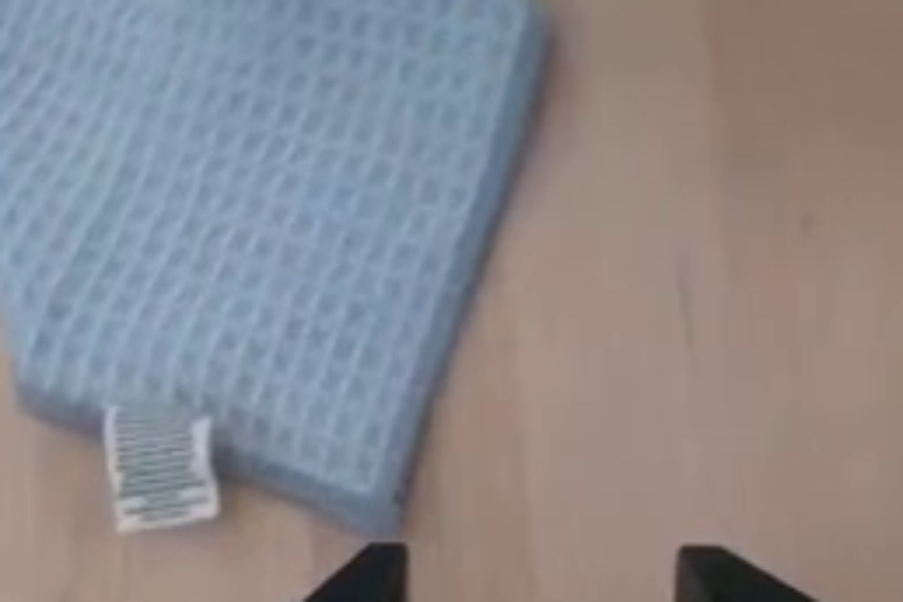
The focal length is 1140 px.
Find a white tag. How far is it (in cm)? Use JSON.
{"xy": [152, 435], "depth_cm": 23.7}
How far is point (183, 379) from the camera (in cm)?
24.5
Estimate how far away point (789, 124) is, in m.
0.21
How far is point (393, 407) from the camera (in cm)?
23.1
